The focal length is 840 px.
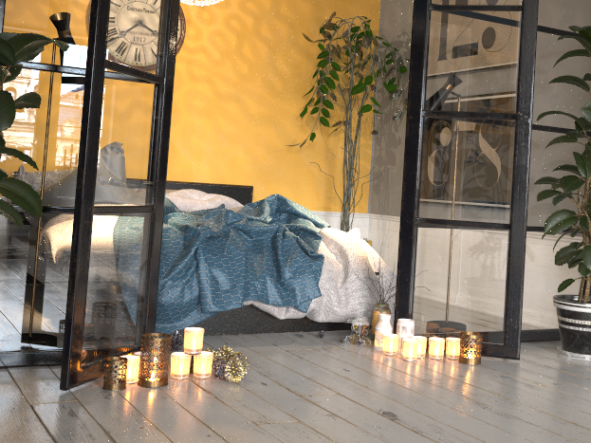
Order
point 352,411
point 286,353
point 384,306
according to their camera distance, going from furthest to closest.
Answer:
point 384,306, point 286,353, point 352,411

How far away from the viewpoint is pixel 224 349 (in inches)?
143

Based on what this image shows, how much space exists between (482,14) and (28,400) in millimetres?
2731

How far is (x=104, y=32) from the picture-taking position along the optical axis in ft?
10.4

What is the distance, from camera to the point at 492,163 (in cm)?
416

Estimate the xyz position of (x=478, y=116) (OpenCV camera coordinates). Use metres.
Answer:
(0.93, -0.53, 4.17)

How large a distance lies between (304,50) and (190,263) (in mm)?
3166

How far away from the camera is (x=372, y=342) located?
4464 millimetres

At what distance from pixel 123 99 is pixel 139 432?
4.30ft

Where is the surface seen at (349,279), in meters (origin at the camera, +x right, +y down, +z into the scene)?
(0.30, 0.31, 4.63)

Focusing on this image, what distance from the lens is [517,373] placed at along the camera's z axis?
3.88m

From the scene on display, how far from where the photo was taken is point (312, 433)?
2800 millimetres

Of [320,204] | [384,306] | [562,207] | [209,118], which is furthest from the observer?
[320,204]

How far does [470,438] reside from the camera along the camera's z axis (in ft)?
9.23

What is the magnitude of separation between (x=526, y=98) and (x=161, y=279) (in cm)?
199

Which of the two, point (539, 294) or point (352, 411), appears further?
point (539, 294)

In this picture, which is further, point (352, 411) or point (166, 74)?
point (166, 74)

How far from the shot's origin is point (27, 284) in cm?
354

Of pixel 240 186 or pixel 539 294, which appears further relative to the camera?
pixel 240 186

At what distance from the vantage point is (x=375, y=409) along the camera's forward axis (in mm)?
3134

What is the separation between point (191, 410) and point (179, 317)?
1.28 meters

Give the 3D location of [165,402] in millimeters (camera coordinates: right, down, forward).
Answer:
(-456, 638, 3108)

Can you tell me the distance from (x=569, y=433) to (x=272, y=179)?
4259mm
